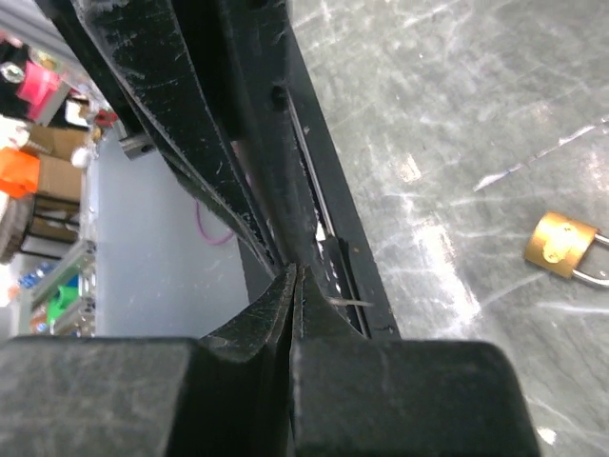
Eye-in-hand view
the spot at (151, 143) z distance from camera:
166 mm
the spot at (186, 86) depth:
110 mm
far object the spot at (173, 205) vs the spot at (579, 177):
The spot at (173, 205)
